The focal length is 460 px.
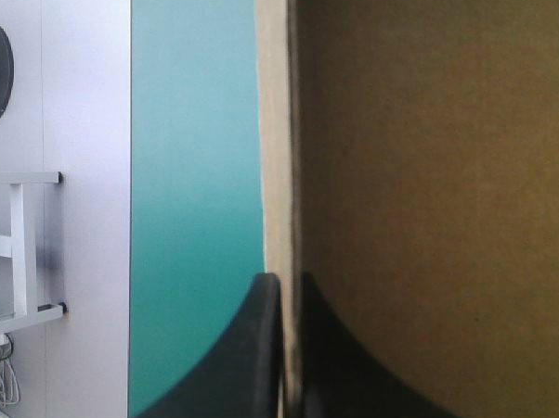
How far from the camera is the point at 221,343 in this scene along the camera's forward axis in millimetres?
86

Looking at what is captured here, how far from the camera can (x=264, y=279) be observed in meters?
0.112

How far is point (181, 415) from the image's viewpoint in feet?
0.208

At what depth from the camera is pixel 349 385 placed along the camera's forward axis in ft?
0.231

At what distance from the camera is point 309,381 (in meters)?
0.073

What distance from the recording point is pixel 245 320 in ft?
0.304

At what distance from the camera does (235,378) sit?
0.073 meters

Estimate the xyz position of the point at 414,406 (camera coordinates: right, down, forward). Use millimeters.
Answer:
(18, 27, 65)

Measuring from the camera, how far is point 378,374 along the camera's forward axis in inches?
2.94

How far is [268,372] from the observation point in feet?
0.254
